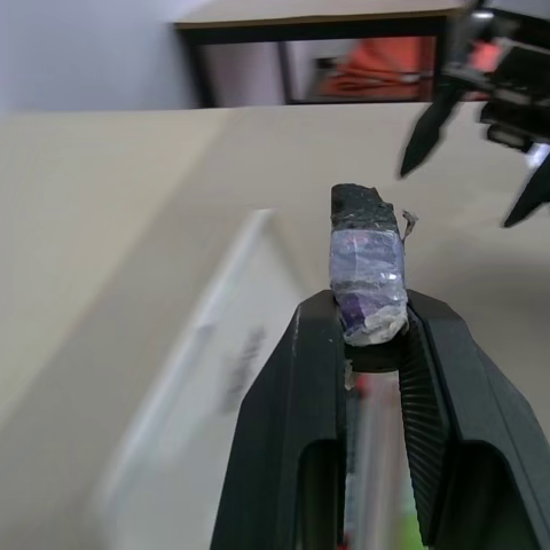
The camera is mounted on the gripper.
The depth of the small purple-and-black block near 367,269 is 9 centimetres.
